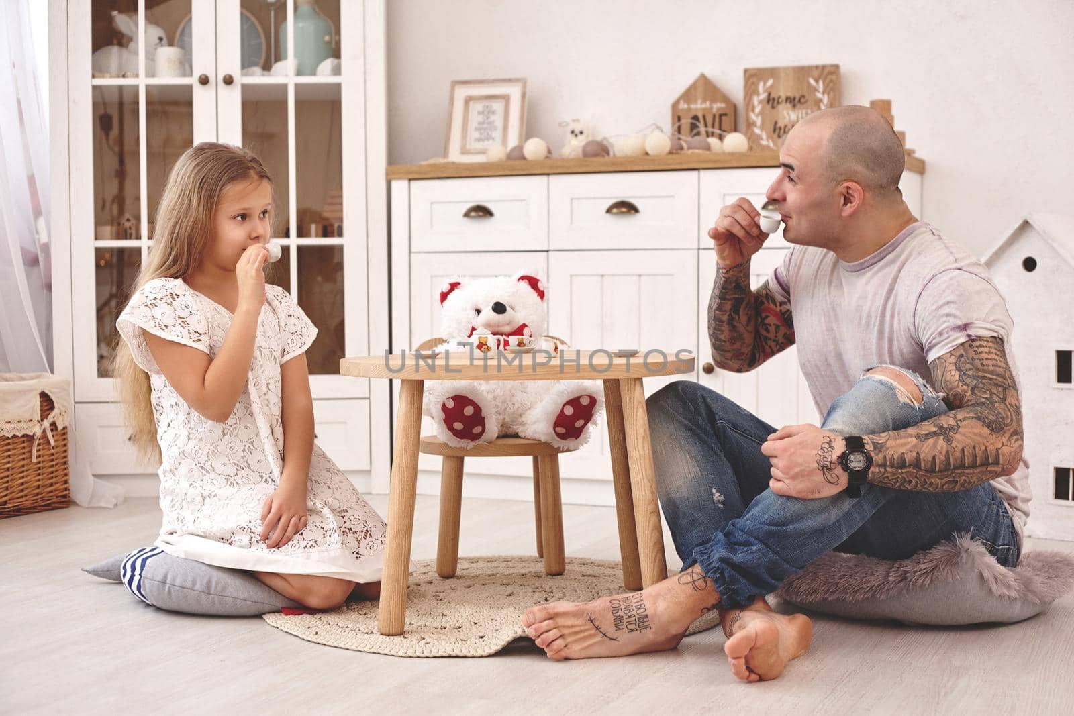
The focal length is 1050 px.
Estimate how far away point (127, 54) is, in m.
2.99
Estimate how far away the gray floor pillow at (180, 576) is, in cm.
171.6
